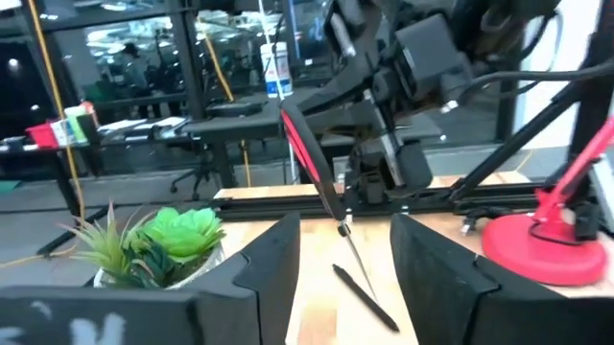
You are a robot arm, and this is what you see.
The camera sees the spot at pixel (593, 259) at a depth of 0.40 meters.
The camera sees the spot at pixel (21, 195) at a depth of 3.33 meters.
The camera sees the spot at pixel (497, 121) at a depth of 3.22 meters.
The camera sees the spot at pixel (544, 110) at a depth of 0.52 meters.
The camera sees the spot at pixel (143, 163) at a depth of 3.48 meters.
The camera sees the spot at pixel (174, 89) at a depth of 3.27 meters.
Straight-line distance, the spot at pixel (174, 89) to the spot at pixel (497, 121): 3.41 meters.
From the viewpoint of this photo, the spot at pixel (509, 201) is 0.58 meters away.
